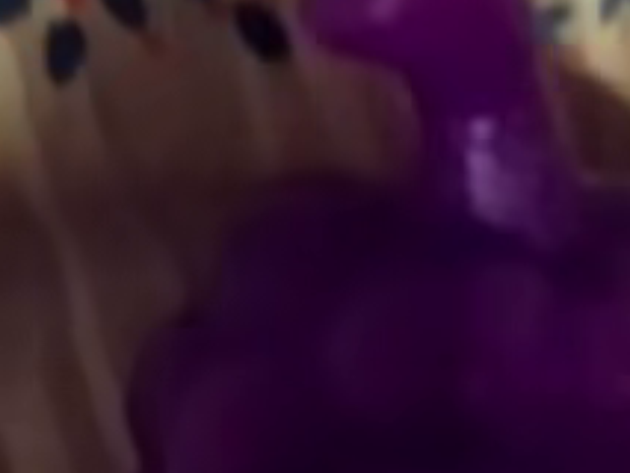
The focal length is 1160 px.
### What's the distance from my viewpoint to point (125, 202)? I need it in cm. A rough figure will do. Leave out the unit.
13

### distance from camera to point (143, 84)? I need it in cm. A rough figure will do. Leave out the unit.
13

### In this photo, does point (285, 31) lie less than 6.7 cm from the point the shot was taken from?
No.

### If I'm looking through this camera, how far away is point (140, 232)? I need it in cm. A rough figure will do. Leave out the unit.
14

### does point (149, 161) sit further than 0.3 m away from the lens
No.

